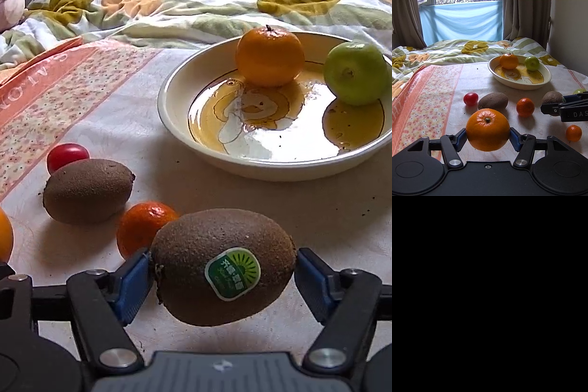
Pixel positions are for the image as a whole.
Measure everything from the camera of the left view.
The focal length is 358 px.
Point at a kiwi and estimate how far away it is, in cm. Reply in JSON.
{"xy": [224, 266], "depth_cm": 11.8}
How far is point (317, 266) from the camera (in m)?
0.111
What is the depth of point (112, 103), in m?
0.349
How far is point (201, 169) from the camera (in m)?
0.260
